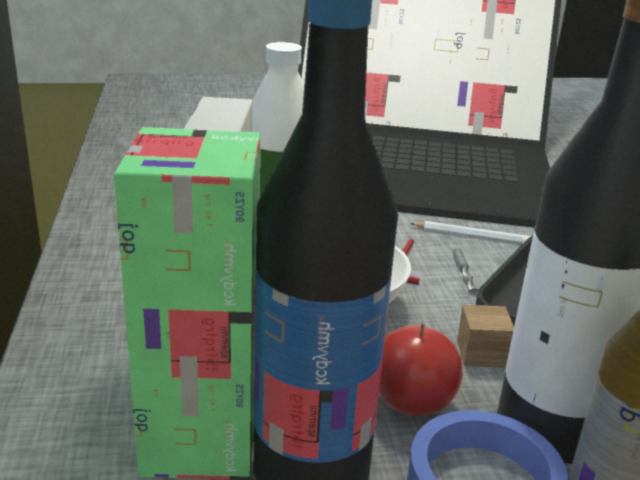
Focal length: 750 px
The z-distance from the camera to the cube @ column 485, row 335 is 57.9 cm.
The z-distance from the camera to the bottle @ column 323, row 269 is 37.6 cm.
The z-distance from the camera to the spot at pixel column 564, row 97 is 128.7 cm.
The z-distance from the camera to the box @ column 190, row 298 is 41.0 cm.
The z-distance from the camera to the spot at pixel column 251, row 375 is 44.4 cm.
